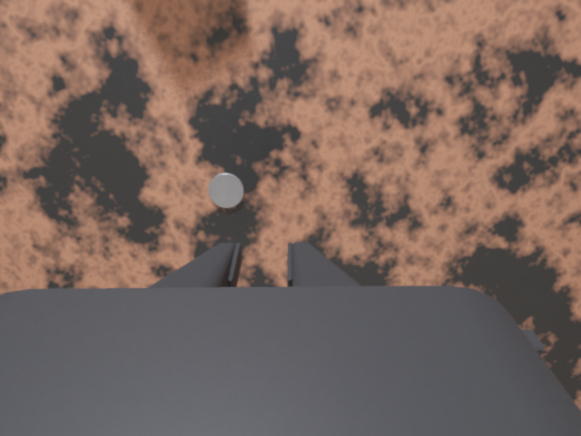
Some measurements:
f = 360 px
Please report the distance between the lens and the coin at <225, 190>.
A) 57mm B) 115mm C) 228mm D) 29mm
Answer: C)
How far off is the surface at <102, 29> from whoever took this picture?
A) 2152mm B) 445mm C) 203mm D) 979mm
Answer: C)
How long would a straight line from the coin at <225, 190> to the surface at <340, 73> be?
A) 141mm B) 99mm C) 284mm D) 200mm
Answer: B)
